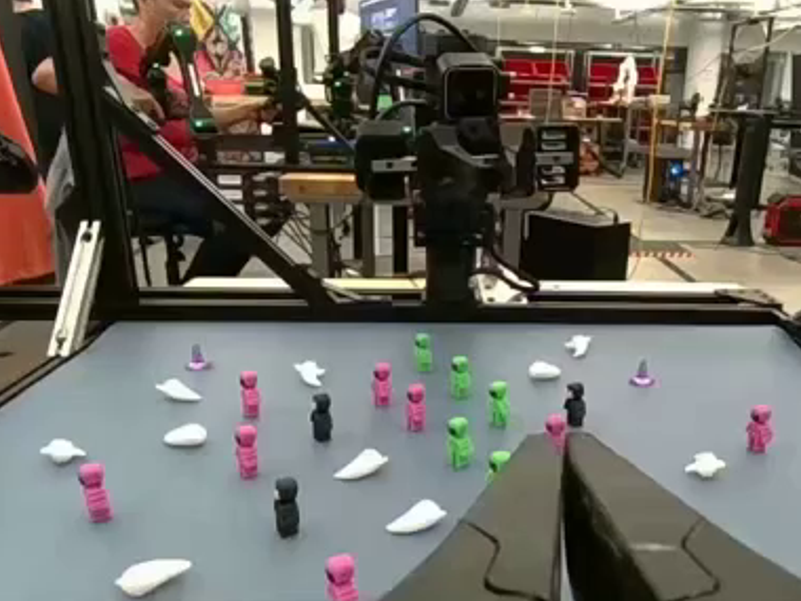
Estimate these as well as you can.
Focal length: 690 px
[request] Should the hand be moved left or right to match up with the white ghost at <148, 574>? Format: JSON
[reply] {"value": "left"}
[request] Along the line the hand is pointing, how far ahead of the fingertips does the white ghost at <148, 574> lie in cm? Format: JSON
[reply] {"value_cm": 18.5}
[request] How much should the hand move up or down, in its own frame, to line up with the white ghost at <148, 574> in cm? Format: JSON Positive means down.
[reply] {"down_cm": 16.3}
